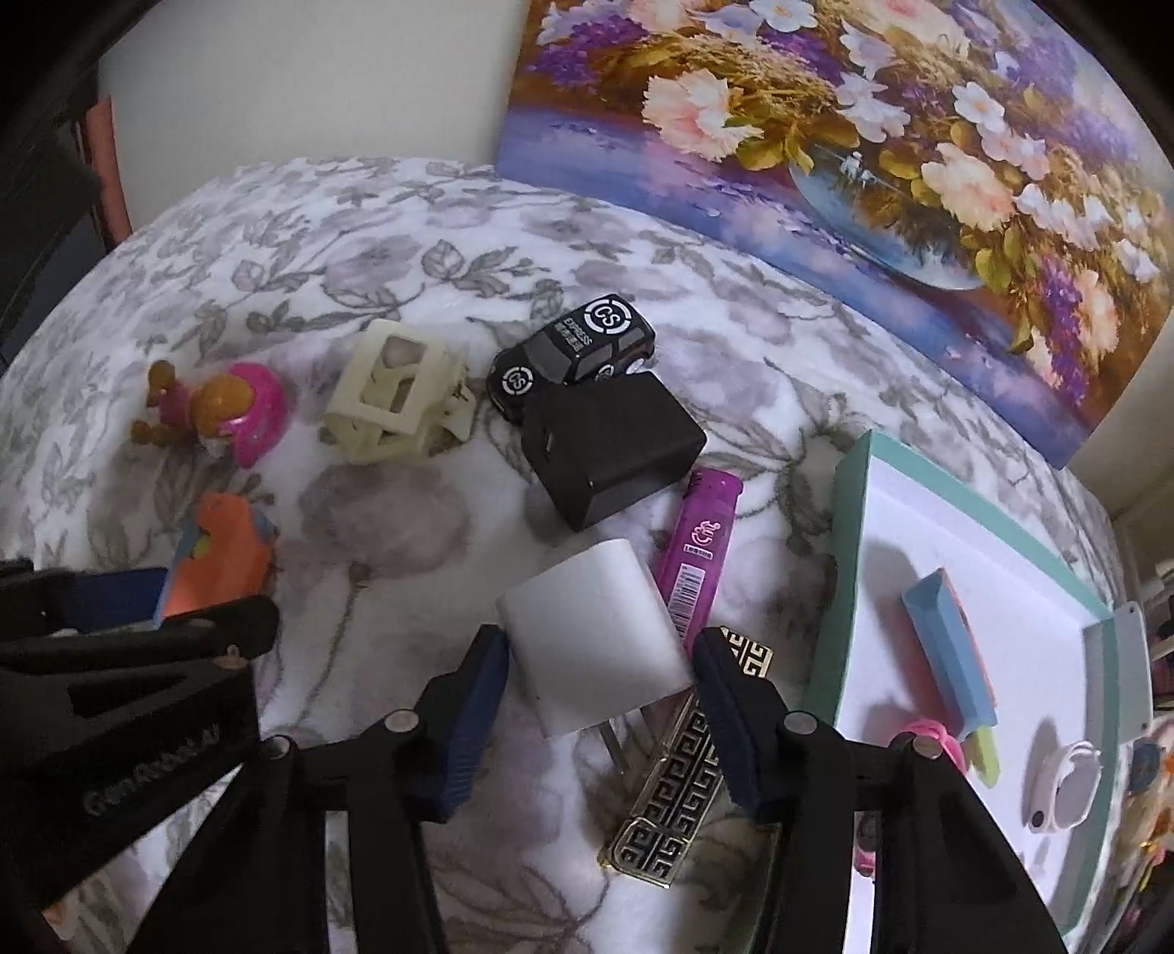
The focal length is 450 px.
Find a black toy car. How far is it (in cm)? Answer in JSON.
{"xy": [571, 357], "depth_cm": 16.0}
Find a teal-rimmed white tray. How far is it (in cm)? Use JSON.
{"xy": [851, 558], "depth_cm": 13.7}
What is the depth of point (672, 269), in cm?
25.2
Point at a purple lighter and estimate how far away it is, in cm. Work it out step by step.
Pixel: (698, 553)
Edges: (664, 550), (723, 568)
Span in pixels = sqrt((723 - 664)^2 + (568 - 550)^2) = 62 px
Physical span: about 2.1 cm
Depth = focal length * physical span / span in pixels = 450 * 2.1 / 62 = 15.2 cm
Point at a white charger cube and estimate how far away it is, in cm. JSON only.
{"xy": [597, 634], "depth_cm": 10.5}
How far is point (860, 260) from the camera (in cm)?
25.2
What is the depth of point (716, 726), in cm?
8.8
